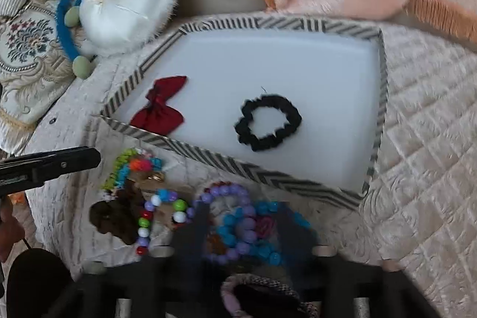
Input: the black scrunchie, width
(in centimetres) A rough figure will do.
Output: 6
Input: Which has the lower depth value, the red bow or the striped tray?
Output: striped tray
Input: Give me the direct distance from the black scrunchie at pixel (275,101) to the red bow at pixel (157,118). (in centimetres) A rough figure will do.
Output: 14
